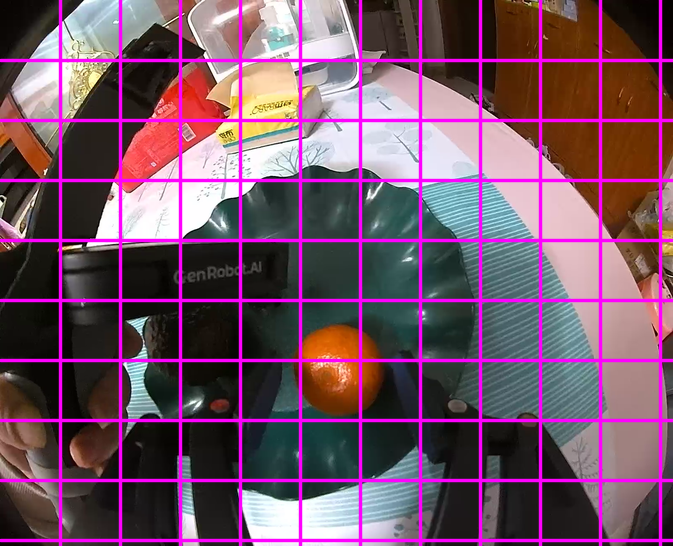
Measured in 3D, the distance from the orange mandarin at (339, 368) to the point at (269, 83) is 354 mm.
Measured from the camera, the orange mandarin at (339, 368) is 110 mm away.
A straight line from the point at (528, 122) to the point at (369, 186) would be 1894 mm long.
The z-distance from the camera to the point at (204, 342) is 129 mm.
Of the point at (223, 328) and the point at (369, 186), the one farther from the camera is the point at (369, 186).
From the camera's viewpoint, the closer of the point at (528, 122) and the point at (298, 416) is the point at (298, 416).
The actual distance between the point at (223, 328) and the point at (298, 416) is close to 68 mm.
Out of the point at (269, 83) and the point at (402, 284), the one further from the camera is the point at (269, 83).
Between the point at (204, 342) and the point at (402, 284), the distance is 123 mm.
